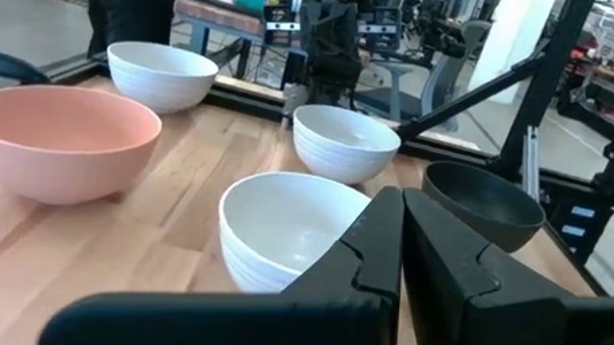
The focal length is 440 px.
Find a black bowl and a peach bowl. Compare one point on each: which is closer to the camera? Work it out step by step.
Black bowl: pixel (487, 202), depth ≈ 58.9 cm
Peach bowl: pixel (62, 138), depth ≈ 45.0 cm
Compare the depths: 45.0 < 58.9
Closer: peach bowl
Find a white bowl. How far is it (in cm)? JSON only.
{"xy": [164, 75], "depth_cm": 58.4}
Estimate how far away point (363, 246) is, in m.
0.074
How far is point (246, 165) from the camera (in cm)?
57.3
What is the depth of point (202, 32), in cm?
177.4
